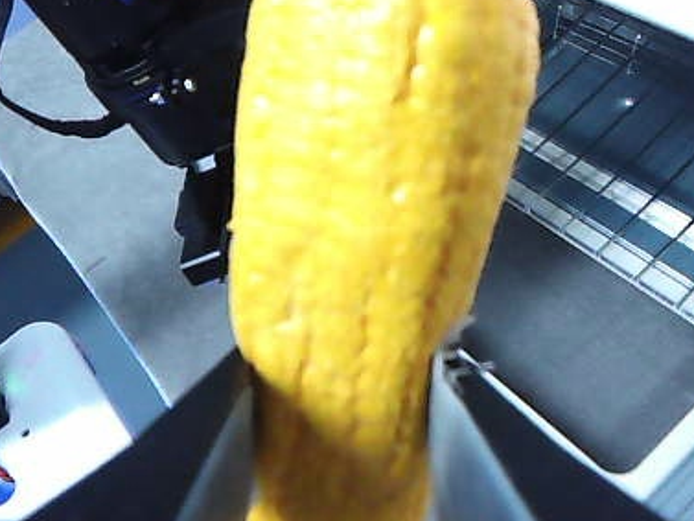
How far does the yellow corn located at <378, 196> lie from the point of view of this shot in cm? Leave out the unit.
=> 10.7
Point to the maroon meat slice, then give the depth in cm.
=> not in view
